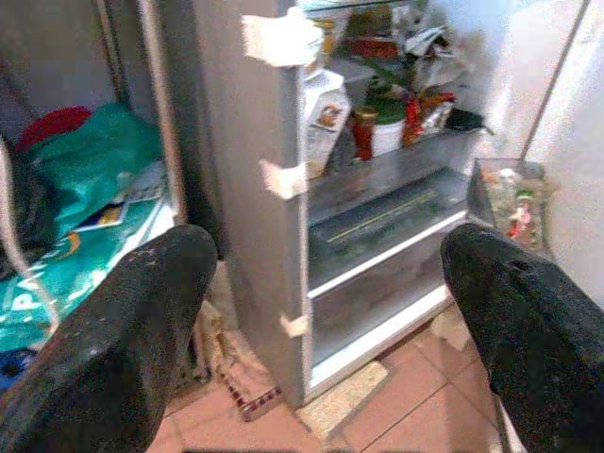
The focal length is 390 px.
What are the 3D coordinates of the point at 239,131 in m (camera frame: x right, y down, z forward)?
(-0.077, -0.114, 0.450)

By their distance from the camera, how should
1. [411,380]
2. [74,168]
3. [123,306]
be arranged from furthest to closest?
[411,380] > [74,168] > [123,306]

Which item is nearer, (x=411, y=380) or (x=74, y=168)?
(x=74, y=168)

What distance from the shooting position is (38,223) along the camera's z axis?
48.3 cm

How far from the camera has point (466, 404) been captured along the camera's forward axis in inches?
32.15

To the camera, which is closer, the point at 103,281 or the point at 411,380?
the point at 103,281

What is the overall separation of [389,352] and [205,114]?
67.8 centimetres

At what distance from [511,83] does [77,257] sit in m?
0.75

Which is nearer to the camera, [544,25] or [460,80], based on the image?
[544,25]

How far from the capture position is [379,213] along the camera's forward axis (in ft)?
2.39

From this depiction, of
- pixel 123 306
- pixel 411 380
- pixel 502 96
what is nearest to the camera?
pixel 123 306

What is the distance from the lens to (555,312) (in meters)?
0.06

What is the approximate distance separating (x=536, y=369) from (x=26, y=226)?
55.7cm

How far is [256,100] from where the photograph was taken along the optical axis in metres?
0.38

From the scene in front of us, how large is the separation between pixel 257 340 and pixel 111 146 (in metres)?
0.44

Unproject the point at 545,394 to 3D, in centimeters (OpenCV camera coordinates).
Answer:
(3.9, 2.7, 6.2)

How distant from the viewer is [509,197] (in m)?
0.62

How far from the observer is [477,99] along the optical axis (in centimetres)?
73.2

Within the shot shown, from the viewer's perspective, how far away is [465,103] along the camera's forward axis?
0.75 meters

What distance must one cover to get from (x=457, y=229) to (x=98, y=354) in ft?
0.27

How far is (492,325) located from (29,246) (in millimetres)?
559

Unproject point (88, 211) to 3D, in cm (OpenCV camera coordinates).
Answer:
(-30.4, -2.3, 53.4)

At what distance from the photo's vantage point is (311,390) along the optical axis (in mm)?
738
